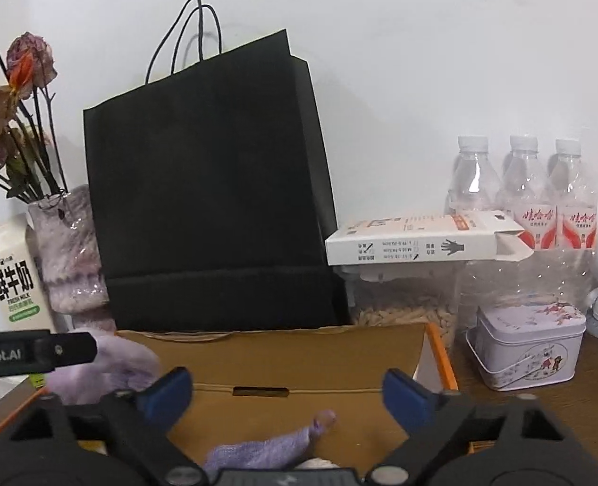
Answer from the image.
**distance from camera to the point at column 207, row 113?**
I'd say 289 mm.

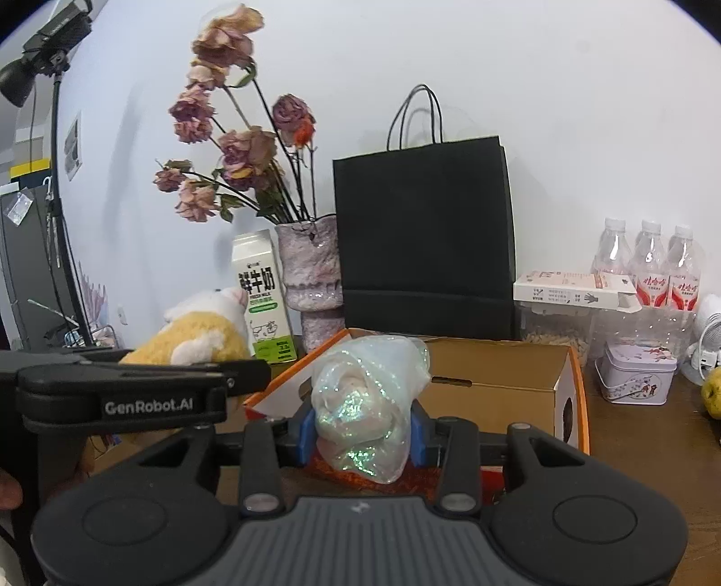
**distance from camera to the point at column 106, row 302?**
I'd say 1415 mm.

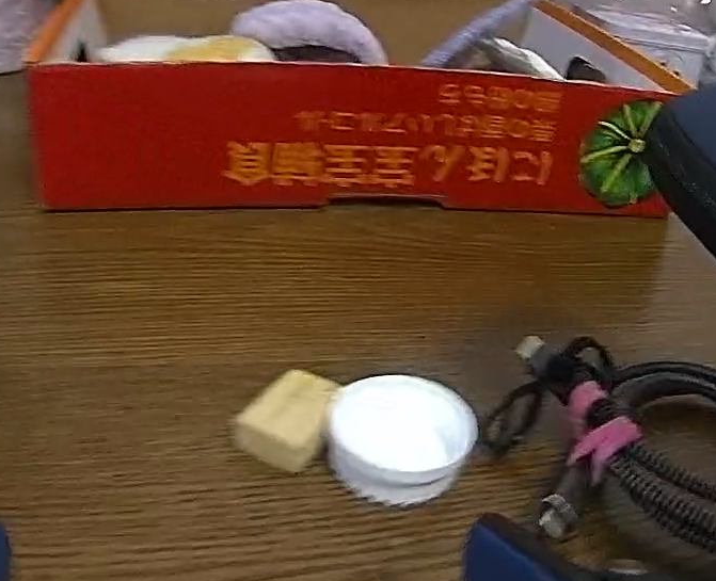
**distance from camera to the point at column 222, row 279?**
I'd say 310 mm.

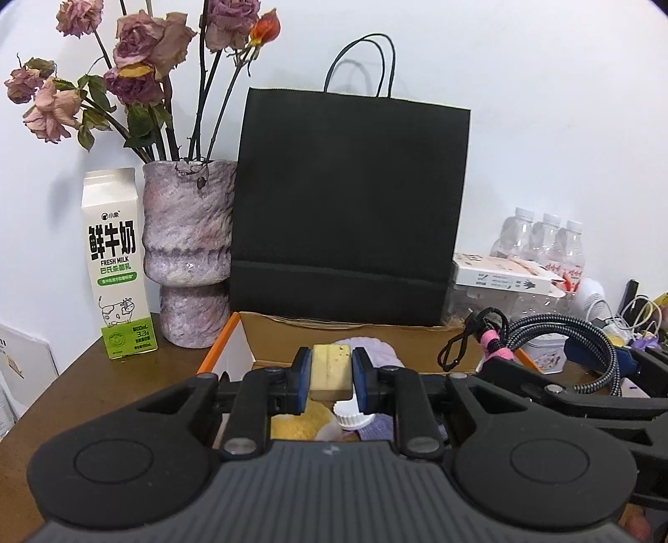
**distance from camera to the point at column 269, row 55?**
I'd say 362 mm.

